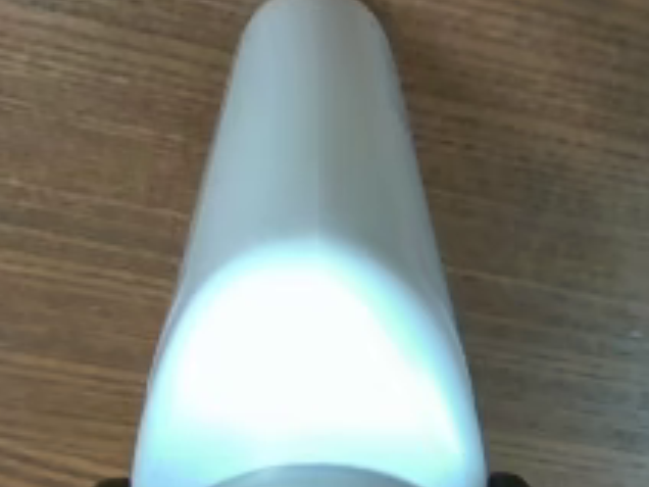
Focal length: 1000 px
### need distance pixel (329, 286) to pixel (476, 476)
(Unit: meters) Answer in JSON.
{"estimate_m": 0.020}

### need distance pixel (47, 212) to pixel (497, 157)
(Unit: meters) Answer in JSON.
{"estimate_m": 0.080}

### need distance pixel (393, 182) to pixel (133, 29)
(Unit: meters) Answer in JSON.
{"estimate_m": 0.077}

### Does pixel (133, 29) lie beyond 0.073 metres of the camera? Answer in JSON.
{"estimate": true}

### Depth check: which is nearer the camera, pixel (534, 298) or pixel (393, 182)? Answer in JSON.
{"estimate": "pixel (393, 182)"}

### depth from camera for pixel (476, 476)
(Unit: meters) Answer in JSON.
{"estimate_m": 0.083}

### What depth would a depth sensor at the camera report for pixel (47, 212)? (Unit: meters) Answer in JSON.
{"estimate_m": 0.177}

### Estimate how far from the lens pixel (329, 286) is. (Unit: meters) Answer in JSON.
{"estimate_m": 0.080}

